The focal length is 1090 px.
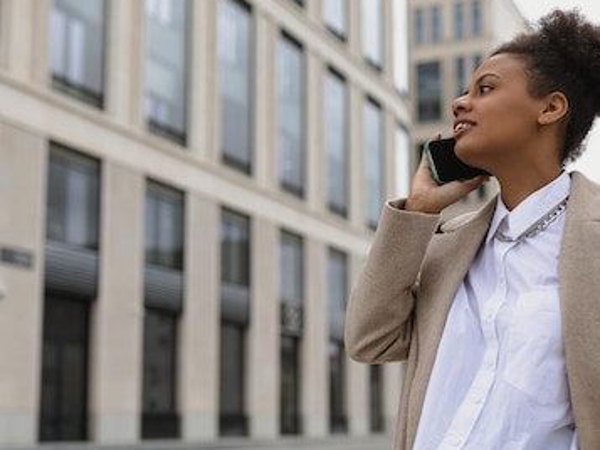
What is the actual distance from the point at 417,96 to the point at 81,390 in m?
34.8

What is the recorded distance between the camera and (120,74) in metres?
22.4

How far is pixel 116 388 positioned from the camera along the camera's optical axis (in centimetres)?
2137

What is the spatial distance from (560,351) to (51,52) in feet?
64.6

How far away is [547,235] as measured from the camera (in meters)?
1.86

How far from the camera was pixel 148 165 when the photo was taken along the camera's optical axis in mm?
23012

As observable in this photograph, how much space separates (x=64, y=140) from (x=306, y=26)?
12335mm

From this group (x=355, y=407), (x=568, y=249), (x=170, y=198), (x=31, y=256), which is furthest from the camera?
(x=355, y=407)

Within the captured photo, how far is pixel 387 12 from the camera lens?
1512 inches

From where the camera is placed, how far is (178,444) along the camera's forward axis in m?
21.7

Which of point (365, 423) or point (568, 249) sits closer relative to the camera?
point (568, 249)

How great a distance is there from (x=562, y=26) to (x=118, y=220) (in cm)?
2038

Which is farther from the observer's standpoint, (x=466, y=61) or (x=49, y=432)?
(x=466, y=61)

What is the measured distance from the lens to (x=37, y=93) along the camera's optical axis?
19542mm

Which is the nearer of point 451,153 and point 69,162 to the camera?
point 451,153

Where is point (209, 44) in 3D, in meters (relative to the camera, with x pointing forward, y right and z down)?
(25.94, -2.16, -4.30)

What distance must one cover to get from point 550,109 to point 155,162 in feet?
71.3

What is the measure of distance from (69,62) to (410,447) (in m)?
20.0

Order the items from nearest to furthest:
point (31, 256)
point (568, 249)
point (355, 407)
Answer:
point (568, 249) → point (31, 256) → point (355, 407)

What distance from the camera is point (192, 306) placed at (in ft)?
79.2

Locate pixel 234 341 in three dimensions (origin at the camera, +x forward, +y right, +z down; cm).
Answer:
(2644, -159, 283)

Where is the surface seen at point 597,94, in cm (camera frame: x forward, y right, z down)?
(194, 54, -23)

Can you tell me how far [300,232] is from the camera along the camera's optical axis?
29.9 meters
